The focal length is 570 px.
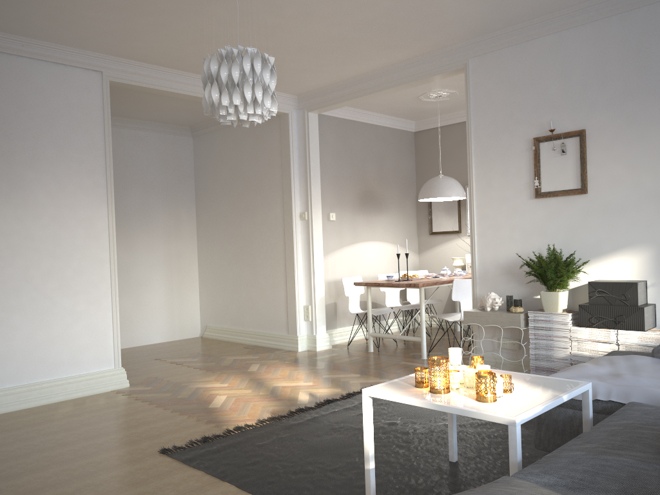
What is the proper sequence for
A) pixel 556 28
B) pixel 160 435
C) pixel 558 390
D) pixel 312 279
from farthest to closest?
1. pixel 312 279
2. pixel 556 28
3. pixel 160 435
4. pixel 558 390

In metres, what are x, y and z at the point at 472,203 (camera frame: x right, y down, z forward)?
(1.21, -0.45, 4.83)

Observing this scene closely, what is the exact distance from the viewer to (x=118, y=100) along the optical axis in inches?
242

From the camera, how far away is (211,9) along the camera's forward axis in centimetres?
393

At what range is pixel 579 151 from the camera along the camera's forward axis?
13.8ft

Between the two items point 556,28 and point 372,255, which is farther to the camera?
point 372,255

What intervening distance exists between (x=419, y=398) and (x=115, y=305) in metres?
3.35

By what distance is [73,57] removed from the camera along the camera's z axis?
15.1 feet

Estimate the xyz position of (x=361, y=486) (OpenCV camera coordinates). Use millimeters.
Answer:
(145, 1071, 2656)

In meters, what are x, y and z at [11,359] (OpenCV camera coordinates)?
(-2.38, 0.77, 4.28)

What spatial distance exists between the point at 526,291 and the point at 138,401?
3136 millimetres

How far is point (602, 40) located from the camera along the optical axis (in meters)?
4.06

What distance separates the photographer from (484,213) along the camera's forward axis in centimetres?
476

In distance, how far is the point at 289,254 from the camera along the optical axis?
634 centimetres

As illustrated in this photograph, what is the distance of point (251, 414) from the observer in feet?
12.8

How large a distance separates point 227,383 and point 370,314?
1831 mm

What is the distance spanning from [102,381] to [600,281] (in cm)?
392

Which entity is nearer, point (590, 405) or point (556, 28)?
point (590, 405)

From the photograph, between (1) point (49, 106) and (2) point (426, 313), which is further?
(2) point (426, 313)

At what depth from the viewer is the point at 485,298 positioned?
4494 millimetres

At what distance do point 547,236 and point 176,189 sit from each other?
4.86 meters

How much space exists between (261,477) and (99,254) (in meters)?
2.75

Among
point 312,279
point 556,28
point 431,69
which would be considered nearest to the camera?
point 556,28
